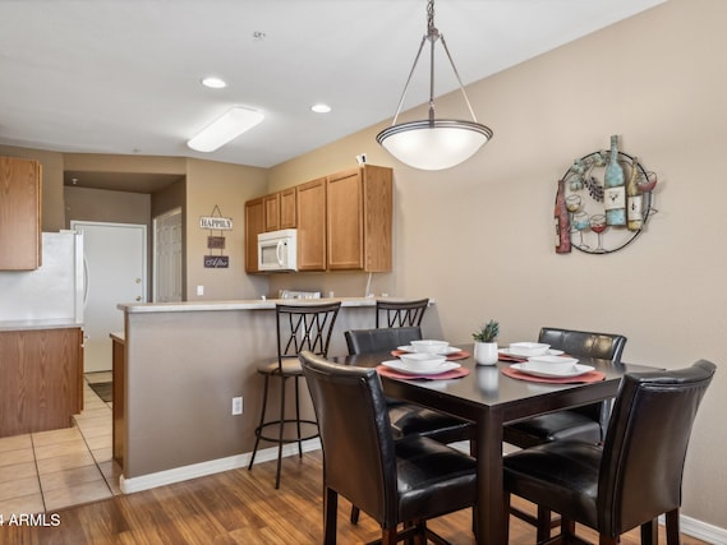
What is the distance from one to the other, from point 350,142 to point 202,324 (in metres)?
2.42

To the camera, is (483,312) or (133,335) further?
(483,312)

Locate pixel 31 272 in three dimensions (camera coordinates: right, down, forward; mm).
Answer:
(-2880, 0, 4435)

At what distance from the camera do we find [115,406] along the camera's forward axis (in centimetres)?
327

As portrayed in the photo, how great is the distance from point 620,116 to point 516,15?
773 millimetres

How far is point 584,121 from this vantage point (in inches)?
112

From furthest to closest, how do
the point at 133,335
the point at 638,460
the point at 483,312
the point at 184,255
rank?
the point at 184,255 > the point at 483,312 > the point at 133,335 > the point at 638,460

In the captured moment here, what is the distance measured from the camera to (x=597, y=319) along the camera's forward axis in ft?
9.15

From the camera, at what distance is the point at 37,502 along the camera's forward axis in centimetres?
277

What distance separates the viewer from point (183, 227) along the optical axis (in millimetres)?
5824

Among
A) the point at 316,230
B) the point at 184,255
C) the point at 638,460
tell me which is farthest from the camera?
the point at 184,255

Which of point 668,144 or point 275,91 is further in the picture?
point 275,91

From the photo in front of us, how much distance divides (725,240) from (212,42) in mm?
2864

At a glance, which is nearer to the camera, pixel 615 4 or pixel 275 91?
pixel 615 4

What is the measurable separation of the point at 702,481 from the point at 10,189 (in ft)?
16.6

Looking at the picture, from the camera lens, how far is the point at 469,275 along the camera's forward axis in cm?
356

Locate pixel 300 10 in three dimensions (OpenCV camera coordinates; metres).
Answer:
(-0.32, -1.33, 2.56)

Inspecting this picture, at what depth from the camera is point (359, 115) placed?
4.21 meters

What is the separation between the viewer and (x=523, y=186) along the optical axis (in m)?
3.20

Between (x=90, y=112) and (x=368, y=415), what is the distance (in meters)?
3.86

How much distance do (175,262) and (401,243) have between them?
3.31 meters

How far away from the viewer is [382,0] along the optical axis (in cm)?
246

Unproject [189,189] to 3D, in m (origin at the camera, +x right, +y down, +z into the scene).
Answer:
(-1.95, -0.93, 5.70)
